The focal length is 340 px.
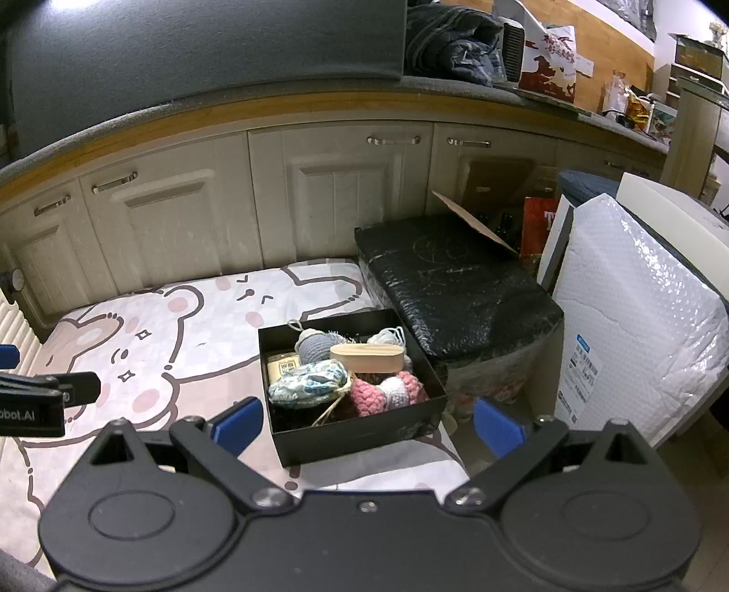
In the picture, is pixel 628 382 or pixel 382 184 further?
pixel 382 184

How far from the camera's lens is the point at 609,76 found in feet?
3.421

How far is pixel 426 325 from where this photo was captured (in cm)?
45.7

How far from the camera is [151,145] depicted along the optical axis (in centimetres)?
43.8

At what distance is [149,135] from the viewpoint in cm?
41.2

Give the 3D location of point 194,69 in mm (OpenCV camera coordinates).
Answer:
(-271, -377, 364)

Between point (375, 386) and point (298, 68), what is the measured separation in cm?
48.3

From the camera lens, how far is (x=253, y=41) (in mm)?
364

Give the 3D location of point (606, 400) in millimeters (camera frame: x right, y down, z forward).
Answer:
(312, 114, 360)

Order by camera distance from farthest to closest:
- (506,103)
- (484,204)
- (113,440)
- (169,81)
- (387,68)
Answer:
(484,204)
(506,103)
(387,68)
(169,81)
(113,440)

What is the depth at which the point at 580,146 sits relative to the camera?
2.226 ft

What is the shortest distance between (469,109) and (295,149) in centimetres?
34.1

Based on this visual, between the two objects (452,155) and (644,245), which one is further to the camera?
(452,155)

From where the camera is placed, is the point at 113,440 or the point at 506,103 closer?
the point at 113,440

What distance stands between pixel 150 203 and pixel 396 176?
48.8 cm

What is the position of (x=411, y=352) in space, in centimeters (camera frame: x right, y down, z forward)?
(5.4, 5.1, 45.3)

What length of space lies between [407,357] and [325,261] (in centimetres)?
33.4

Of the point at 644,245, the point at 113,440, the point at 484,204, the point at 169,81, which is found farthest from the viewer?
the point at 484,204

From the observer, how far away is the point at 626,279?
32.1cm

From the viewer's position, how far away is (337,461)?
0.363 m

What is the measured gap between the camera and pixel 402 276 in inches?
21.07

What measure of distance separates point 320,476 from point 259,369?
0.196m

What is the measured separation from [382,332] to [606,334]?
1.007 ft
